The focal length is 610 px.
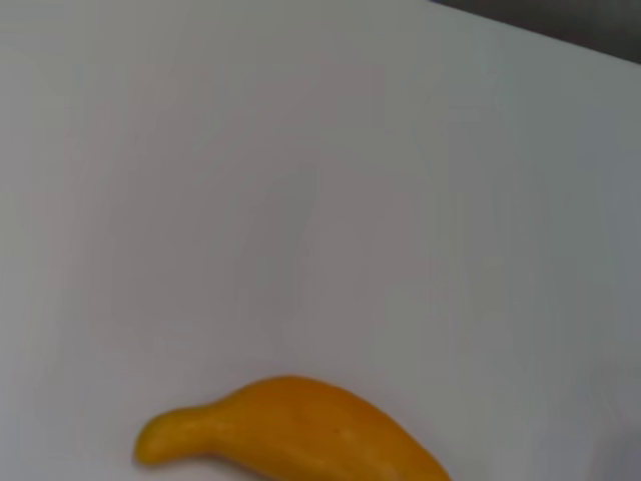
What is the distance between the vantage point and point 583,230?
0.338 metres

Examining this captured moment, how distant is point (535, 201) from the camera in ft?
1.119

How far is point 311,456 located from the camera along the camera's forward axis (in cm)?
20.0

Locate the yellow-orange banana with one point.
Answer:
(291, 432)

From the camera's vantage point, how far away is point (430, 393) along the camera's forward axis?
251 mm

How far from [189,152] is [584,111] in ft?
0.883

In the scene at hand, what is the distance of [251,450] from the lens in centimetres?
20.0

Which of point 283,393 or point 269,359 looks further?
point 269,359

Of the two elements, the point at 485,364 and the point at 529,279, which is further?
the point at 529,279

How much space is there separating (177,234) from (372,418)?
11.2cm

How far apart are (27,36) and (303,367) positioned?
0.218 metres

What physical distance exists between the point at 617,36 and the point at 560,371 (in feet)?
1.078

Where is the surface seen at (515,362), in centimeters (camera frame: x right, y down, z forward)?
(8.9, 5.3, 27.2)

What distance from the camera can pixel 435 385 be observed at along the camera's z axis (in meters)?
0.254

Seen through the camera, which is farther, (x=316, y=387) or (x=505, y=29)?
(x=505, y=29)

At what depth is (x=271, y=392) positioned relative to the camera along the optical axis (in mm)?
210

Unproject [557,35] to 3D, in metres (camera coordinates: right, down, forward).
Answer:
(0.193, -0.165, 0.488)

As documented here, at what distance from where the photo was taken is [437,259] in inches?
11.62
